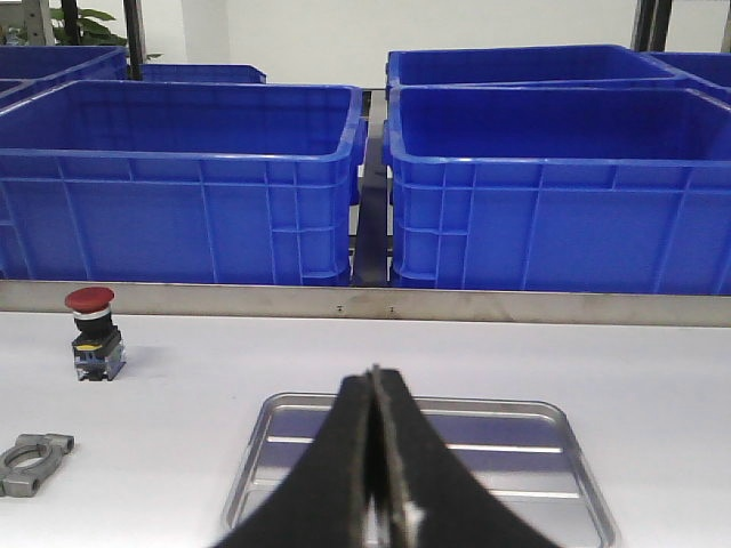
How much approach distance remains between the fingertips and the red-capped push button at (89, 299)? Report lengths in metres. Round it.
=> 0.33 metres
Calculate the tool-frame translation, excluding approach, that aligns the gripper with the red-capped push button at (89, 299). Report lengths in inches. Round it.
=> 9 inches to the left and 5 inches down
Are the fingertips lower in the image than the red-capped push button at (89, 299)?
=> yes
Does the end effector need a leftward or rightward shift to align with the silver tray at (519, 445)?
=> right
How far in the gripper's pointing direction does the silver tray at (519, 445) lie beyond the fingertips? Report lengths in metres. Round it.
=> 0.24 metres
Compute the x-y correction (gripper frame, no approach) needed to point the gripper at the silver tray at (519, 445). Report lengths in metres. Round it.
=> 0.11 metres to the right and 0.20 metres down
